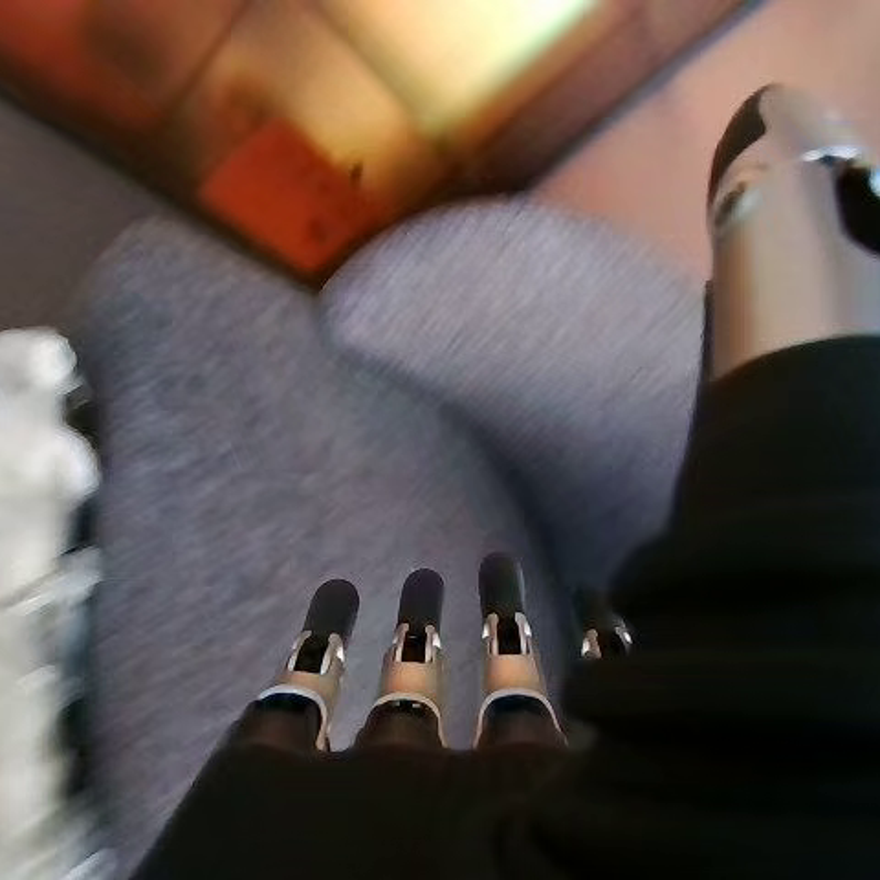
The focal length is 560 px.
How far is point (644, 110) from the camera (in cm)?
102.0
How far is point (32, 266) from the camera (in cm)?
72.9
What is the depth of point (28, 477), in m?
0.328
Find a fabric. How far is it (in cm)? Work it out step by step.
Position in the image: (512, 307)
Edges: (473, 426), (654, 255)
Size in the image = √((654 - 473)² + (426 - 255)²) = 249 px
Real size ≈ 29.2 cm
Distance = focal length × real size / size in the image = 560 × 29.2 / 249 = 65.7 cm
